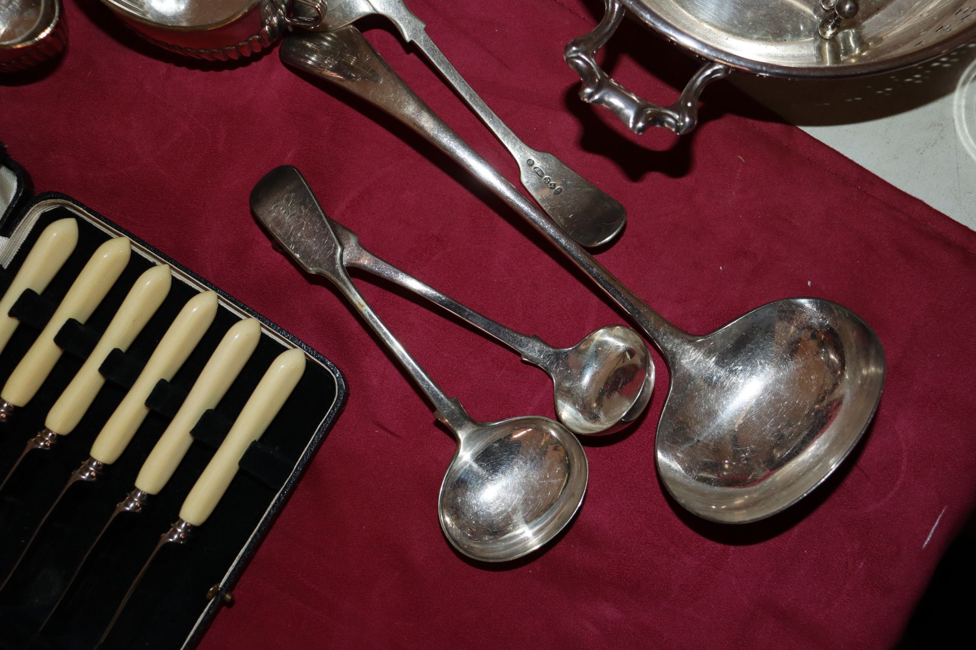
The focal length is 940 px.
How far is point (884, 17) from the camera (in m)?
0.388
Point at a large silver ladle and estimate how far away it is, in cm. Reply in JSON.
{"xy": [720, 377], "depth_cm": 39.0}
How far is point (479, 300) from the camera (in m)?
0.405
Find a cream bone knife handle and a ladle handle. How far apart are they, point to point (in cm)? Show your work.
Cream bone knife handle: at (242, 434), depth: about 37.5 cm
Ladle handle: at (412, 111), depth: about 39.9 cm
Gap across the image: about 15.0 cm
Depth gap = 39.9 - 37.5 = 2.4 cm
Distance = sqrt(gap across the image^2 + depth gap^2) = sqrt(15.0^2 + 2.4^2) = 15.2 cm
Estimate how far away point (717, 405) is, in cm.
39.0
